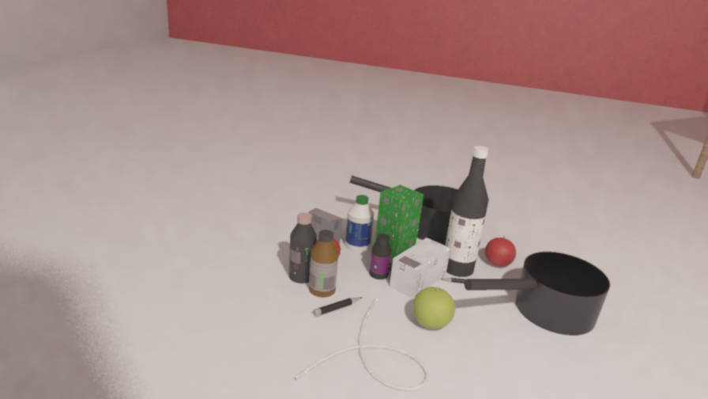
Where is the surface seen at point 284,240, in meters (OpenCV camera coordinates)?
(-0.171, 0.101, 1.288)

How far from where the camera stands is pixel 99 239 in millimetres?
1220

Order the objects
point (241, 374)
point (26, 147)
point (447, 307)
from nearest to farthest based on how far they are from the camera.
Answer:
1. point (241, 374)
2. point (447, 307)
3. point (26, 147)

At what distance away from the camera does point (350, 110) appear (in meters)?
2.428

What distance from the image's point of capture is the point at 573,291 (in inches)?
45.64

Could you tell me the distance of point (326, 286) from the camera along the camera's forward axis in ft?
3.531

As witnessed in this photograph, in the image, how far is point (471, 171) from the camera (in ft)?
3.686

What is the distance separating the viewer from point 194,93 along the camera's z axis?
8.138ft

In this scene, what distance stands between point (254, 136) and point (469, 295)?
114.5 cm

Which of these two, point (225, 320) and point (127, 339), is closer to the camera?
point (127, 339)

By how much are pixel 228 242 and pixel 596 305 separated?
81.9cm

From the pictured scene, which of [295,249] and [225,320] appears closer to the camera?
[225,320]

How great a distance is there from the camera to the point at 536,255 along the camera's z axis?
1.139 meters

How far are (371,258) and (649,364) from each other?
1.885ft

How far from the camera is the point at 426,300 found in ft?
3.253

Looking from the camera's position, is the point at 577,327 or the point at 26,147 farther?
the point at 26,147

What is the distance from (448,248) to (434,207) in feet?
1.022

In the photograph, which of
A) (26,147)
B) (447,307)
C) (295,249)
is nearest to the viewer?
(447,307)

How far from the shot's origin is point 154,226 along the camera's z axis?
1.299m

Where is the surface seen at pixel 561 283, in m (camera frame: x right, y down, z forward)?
(0.467, 0.189, 1.171)

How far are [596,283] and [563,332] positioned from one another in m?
0.147

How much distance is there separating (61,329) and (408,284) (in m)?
0.667

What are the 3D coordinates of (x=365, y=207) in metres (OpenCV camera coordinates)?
(0.027, 0.018, 1.234)
